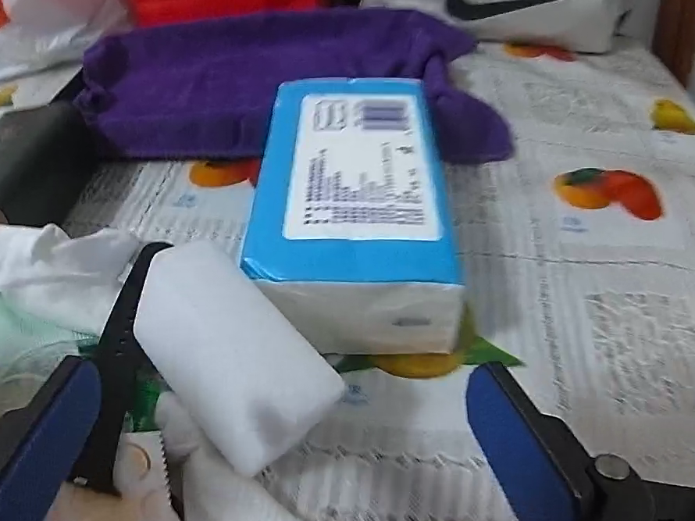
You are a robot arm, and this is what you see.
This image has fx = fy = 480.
(1) Is the blue tissue pack too wide to fit between the fingers when they open to 3 centimeters? Return a boolean.
Solution: true
(2) Up or down in the image: which way must the blue tissue pack move to reach the purple towel at (174,91)?
Solution: up
(3) To end up at the purple towel at (174,91), should the blue tissue pack be nudged left or right?
Solution: left
(4) to bring the purple towel at (174,91) to the blue tissue pack, closer to camera or farther from camera?
Solution: closer
